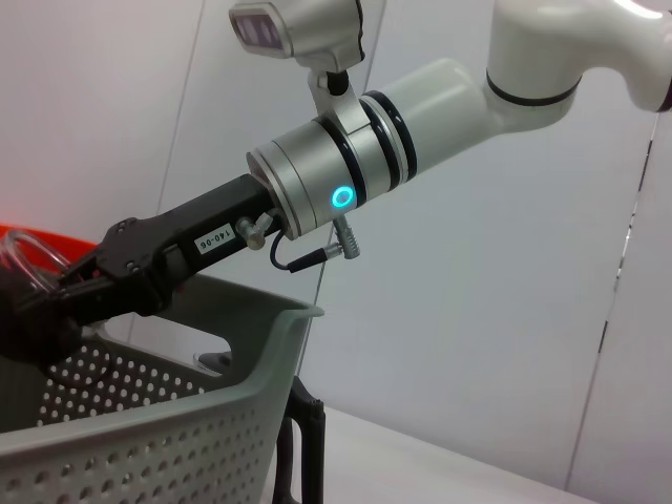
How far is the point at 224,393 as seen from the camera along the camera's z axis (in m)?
0.28

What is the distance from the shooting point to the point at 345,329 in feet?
3.06

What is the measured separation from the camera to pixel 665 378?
2.577 ft

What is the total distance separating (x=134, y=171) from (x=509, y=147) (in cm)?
51.7

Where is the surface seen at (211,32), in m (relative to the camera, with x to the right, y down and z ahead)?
(-0.112, -0.214, 0.615)

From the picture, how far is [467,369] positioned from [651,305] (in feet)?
0.79

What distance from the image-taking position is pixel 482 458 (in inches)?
33.72

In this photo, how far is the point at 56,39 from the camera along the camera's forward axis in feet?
1.53

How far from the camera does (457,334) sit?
34.51 inches

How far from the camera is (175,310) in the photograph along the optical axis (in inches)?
17.25

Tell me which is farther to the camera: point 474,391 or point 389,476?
point 474,391

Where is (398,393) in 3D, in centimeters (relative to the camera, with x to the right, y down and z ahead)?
(9.8, 19.4, 90.1)

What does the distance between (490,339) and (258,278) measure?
0.32 m

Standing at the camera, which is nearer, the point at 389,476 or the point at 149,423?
the point at 149,423

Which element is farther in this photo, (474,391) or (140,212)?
(474,391)

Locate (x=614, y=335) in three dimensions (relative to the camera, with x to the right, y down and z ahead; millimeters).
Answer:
(357, 100, 808)

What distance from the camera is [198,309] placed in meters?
0.43

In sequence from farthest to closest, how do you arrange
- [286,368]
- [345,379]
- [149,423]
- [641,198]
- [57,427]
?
[345,379] > [641,198] > [286,368] > [149,423] > [57,427]

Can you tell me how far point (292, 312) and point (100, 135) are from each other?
0.933 feet

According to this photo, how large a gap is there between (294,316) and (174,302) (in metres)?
0.15

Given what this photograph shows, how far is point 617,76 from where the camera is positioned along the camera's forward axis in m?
0.82

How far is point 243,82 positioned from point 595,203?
47.0 centimetres

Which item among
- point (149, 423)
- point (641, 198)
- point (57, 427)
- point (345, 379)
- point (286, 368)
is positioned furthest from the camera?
point (345, 379)
